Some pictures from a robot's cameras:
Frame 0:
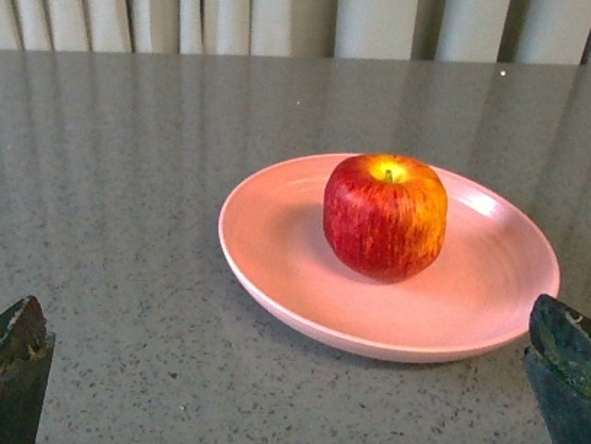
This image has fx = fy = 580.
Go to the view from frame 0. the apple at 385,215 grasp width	0.07 meters
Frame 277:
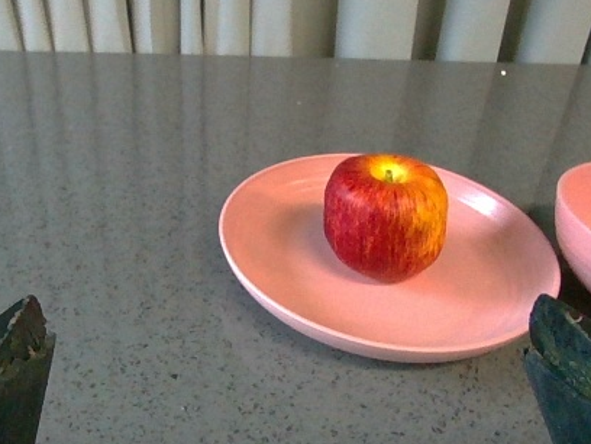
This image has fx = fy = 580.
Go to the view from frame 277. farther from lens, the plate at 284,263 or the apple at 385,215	the plate
